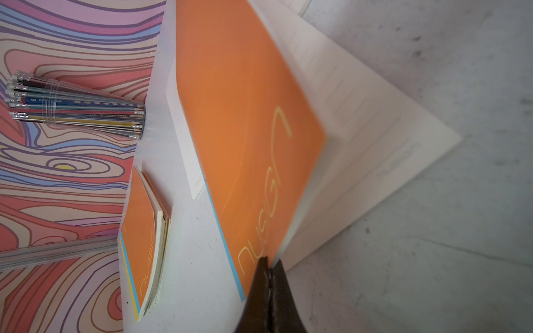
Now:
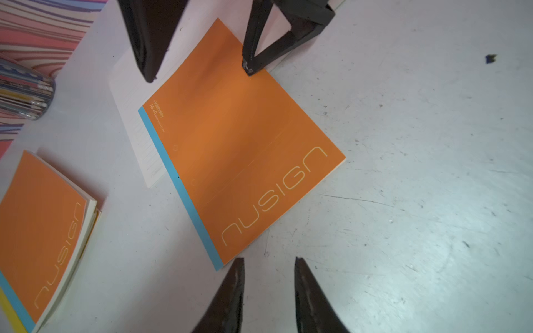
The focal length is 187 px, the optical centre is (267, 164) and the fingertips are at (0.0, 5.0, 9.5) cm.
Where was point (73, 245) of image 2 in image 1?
[153, 248]
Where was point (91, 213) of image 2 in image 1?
[160, 221]
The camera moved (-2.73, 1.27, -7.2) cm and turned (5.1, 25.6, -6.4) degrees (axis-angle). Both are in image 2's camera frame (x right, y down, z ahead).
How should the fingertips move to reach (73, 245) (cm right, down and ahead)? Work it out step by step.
Same point in image 1: (153, 248)
Lens distortion: small
With the camera's turn undone = (153, 248) rotated by (-5.1, -25.6, 6.4) degrees = (-57, 300)
Parallax in x = -57 − 73 = -130 px
Pixels from centre = -57 − 267 = -324 px
Depth = (focal length × move right − pixels from centre × move ahead) / parallax = (187 × (-2.73) − (-324) × (-7.2)) / (-130) = (-510.51 − 2332.8) / (-130) = -2843.31 / (-130) = 21.9 cm
Right of the camera ≈ -22.9 cm
Down from the camera ≈ 9.0 cm
From the fingertips = (right, down, depth) − fingertips = (-22.9, 9.0, 21.9) − (0.0, 5.0, 9.5) = (-22.9, 4.0, 12.4) cm
Between the fingers? no
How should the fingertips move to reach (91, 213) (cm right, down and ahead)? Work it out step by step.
Same point in image 1: (160, 221)
Lens distortion: small
With the camera's turn undone = (160, 221) rotated by (-5.1, -25.6, 6.4) degrees = (-27, 251)
Parallax in x = -27 − 91 = -118 px
Pixels from centre = -27 − 267 = -294 px
Depth = (focal length × move right − pixels from centre × move ahead) / parallax = (187 × (-2.73) − (-294) × (-7.2)) / (-118) = (-510.51 − 2116.8) / (-118) = -2627.31 / (-118) = 22.3 cm
Right of the camera ≈ -21.2 cm
Down from the camera ≈ 5.6 cm
From the fingertips = (right, down, depth) − fingertips = (-21.2, 5.6, 22.3) − (0.0, 5.0, 9.5) = (-21.2, 0.6, 12.8) cm
Between the fingers? no
